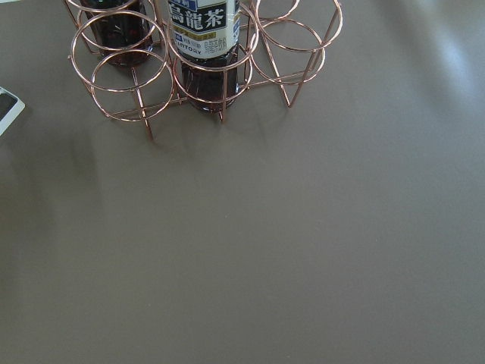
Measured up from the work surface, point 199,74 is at three inches.
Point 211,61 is four inches above the work surface.
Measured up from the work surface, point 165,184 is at zero inches.
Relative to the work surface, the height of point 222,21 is six inches.
